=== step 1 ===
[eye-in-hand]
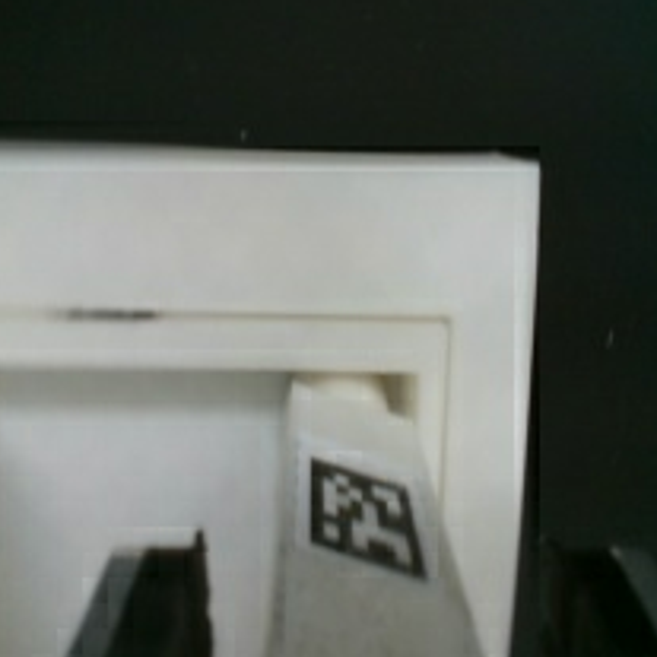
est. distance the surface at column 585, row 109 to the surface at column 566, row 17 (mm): 16
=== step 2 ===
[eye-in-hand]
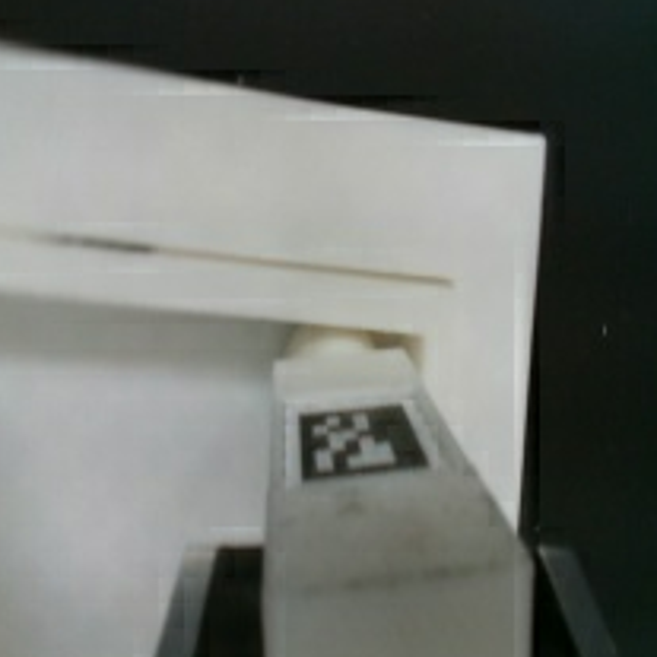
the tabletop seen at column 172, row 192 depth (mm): 111
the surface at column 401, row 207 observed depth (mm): 116
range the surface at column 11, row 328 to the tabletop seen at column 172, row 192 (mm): 61
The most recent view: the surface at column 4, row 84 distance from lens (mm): 105
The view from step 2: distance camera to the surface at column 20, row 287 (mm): 113
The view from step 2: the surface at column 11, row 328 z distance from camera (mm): 139
